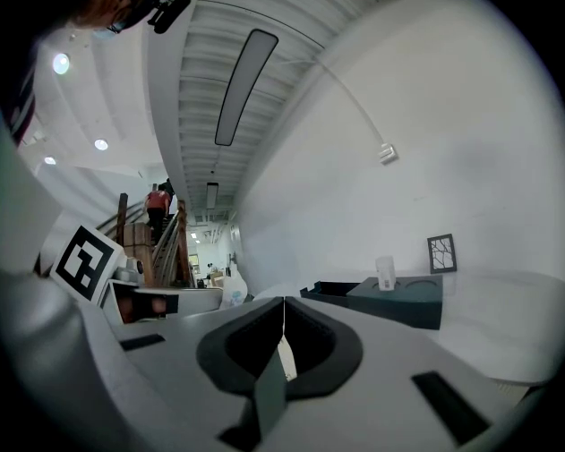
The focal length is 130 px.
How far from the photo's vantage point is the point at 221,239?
4292 mm

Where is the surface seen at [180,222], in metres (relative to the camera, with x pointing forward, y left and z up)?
(2.319, 2.026, 0.076)

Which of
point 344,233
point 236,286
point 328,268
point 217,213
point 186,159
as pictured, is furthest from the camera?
point 217,213

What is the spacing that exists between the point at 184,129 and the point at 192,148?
34.0 cm

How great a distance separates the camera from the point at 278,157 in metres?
1.393

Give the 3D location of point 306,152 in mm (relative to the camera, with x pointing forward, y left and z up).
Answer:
(1028, -198, 605)

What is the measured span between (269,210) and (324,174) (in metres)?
0.873

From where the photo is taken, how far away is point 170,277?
1332 mm

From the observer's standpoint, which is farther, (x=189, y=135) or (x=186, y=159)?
(x=186, y=159)

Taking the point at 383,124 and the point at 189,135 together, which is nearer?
the point at 383,124

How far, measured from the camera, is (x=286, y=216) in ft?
4.402

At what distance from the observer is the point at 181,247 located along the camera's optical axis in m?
2.230

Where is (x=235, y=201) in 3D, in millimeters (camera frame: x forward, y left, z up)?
(3114, 1135, 580)

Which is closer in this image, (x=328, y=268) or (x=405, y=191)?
(x=405, y=191)

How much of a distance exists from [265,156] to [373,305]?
6.060 feet

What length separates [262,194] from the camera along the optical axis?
1.776 metres

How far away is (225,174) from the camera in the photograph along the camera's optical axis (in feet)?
7.725

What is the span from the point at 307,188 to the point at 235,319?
107.6 centimetres

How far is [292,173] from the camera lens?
1209mm

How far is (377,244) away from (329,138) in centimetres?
75.8

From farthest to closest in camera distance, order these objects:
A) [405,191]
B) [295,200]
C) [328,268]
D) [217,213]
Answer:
[217,213]
[295,200]
[328,268]
[405,191]

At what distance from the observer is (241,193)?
2.624 metres

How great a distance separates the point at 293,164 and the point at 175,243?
2.096m
